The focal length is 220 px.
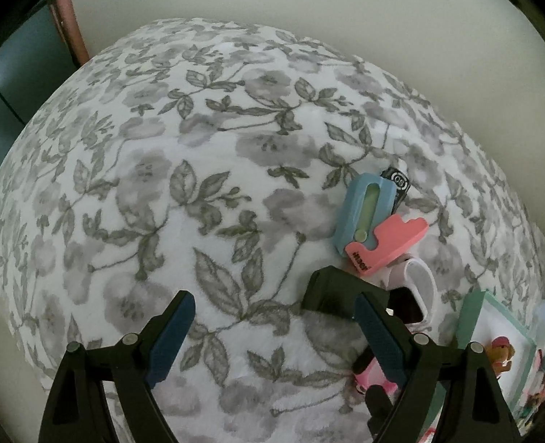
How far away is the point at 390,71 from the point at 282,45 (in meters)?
0.199

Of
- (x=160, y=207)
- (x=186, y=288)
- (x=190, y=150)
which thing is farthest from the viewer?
(x=190, y=150)

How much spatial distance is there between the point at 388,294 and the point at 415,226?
58 millimetres

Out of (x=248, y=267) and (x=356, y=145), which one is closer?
(x=248, y=267)

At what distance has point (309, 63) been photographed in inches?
10.65

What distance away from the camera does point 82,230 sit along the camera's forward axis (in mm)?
165

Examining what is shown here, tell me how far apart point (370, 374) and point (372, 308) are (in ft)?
0.351

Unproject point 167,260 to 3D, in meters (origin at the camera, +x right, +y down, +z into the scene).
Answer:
(-0.086, 0.031, 0.164)

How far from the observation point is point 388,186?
15.8cm

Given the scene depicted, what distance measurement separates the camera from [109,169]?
0.190 meters

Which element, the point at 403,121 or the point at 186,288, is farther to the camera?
the point at 403,121

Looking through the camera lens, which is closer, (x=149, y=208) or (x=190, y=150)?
(x=149, y=208)

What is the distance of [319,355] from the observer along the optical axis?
14.8 centimetres

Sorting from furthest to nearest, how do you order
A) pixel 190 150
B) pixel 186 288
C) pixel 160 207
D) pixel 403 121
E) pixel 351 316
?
1. pixel 403 121
2. pixel 190 150
3. pixel 160 207
4. pixel 186 288
5. pixel 351 316

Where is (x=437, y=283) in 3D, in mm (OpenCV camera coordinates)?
(167, 60, 173)

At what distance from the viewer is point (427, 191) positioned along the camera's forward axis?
0.203m

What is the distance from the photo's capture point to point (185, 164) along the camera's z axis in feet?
0.635

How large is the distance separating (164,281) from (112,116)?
0.783 ft

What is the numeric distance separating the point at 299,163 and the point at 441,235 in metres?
0.171

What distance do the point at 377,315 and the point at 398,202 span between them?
126 mm

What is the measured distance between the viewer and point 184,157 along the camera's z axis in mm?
196

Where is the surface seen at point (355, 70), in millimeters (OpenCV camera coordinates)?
(130, -240, 275)

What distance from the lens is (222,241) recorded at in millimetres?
173
